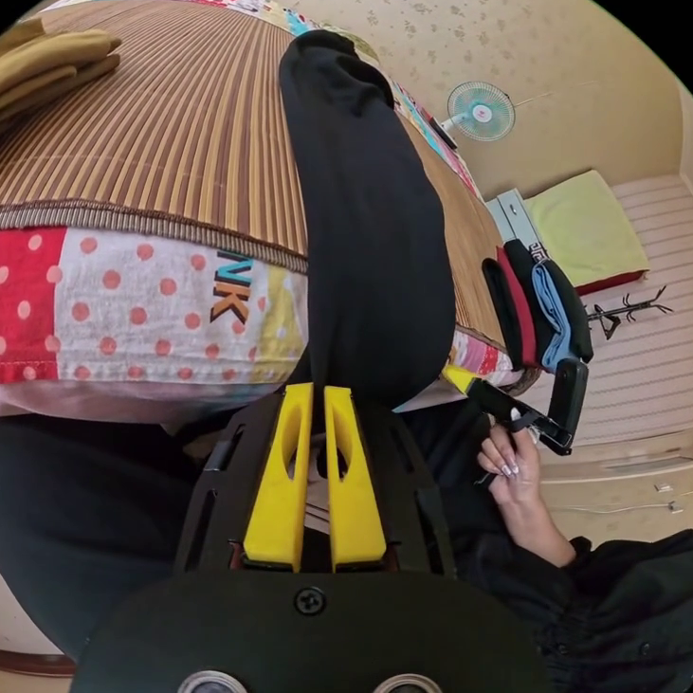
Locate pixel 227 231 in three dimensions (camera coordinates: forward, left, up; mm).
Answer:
(188, 89, 92)

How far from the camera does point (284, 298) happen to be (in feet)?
0.760

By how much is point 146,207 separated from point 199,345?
0.371 feet

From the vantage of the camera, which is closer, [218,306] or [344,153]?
[218,306]

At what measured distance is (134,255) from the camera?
13.9 centimetres

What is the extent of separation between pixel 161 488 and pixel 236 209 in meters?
0.270

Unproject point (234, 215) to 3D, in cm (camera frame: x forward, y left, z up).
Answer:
(20.1, 9.0, 11.2)

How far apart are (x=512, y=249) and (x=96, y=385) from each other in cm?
117.3

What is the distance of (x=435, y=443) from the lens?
577mm

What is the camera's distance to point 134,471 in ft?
0.606

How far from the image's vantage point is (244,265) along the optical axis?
0.202 metres

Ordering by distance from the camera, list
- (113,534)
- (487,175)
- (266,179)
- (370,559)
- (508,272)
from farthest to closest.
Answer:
(487,175)
(508,272)
(266,179)
(113,534)
(370,559)

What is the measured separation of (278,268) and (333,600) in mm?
229

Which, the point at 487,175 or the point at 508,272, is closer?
the point at 508,272

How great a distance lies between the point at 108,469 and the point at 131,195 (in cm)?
22.9

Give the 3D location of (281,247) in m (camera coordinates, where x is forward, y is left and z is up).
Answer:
(0.225, 0.055, 0.087)

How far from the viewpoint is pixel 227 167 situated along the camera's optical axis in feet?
0.689

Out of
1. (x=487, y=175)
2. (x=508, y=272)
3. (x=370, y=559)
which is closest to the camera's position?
(x=370, y=559)

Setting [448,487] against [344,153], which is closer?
[344,153]

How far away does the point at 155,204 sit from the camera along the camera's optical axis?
0.494 feet

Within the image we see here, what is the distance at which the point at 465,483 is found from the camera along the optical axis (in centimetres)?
48.3

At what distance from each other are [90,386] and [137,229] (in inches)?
4.59

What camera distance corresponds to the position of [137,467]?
0.627 feet
